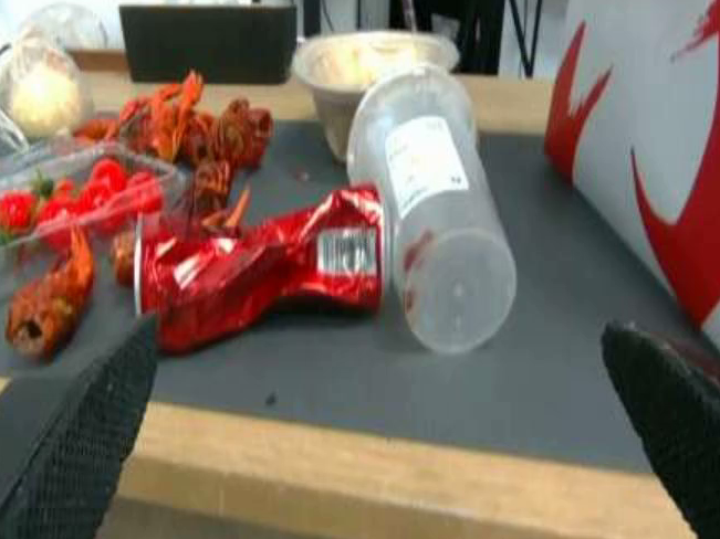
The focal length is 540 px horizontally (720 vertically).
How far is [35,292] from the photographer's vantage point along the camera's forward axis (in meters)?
0.276

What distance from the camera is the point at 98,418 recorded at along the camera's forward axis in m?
0.094

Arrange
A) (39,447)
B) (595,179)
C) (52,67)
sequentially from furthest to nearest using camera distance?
(52,67) > (595,179) > (39,447)

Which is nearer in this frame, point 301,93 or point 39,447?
point 39,447

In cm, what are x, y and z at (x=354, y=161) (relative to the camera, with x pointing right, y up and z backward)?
(-0.4, 5.6, -37.5)

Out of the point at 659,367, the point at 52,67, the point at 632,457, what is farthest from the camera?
the point at 52,67

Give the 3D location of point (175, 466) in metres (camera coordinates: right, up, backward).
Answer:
(-0.083, -0.067, -0.235)

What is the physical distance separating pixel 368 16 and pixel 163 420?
2.079m

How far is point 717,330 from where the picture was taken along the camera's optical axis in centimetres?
28.9

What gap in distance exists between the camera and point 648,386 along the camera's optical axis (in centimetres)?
10.9

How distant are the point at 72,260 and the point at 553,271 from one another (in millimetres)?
312

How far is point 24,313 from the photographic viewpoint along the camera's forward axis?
0.267 metres

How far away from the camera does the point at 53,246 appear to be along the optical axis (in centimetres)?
33.2

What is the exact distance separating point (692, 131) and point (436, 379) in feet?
0.564

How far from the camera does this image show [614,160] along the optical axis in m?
0.380

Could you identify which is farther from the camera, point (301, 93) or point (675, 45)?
point (301, 93)

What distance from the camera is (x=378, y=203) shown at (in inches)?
11.92

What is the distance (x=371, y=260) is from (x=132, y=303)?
15.2 centimetres

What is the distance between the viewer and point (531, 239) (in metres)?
0.397

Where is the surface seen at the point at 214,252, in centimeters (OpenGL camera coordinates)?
(-7.8, 0.7, -28.4)

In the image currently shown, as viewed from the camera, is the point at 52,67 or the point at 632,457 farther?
the point at 52,67

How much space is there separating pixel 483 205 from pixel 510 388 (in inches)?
2.83

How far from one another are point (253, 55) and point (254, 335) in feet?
1.696
